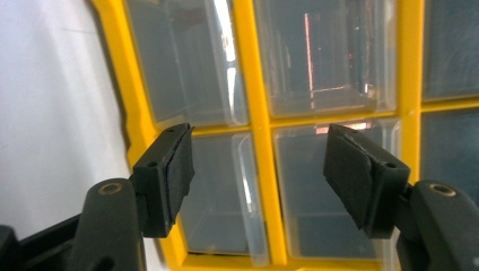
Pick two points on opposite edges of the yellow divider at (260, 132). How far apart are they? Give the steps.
True span ≈ 1.3 cm
Opposite edges: (254, 134), (272, 131)
Apparent span = √((272 - 254)² + (134 - 131)²) = 18 px
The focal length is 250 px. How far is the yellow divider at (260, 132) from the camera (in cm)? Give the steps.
Depth = focal length × true span / apparent span = 250 × 1.3 / 18 = 18.1 cm
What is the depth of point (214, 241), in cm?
21.8
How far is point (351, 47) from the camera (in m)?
0.153
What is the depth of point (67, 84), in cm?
15.8
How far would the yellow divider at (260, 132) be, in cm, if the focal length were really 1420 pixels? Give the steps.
Depth = focal length × true span / apparent span = 1420 × 1.3 / 18 = 102.6 cm
